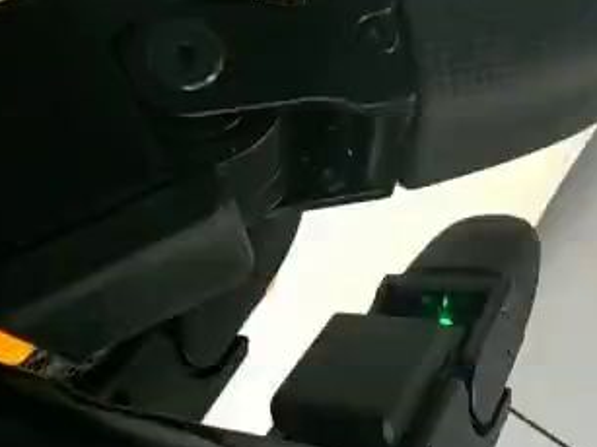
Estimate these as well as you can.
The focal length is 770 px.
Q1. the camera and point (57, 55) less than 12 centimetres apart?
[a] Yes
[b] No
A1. a

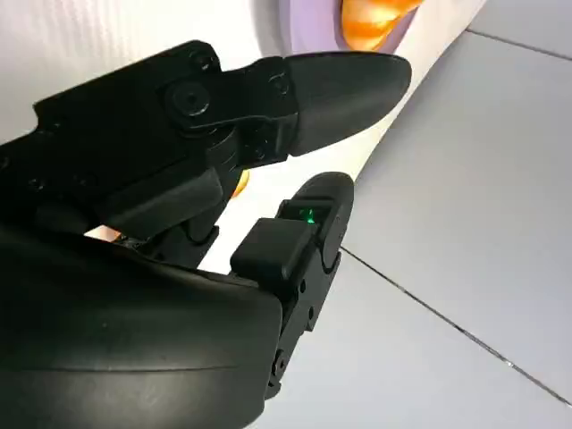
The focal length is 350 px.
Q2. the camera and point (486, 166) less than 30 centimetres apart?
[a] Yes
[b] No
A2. b

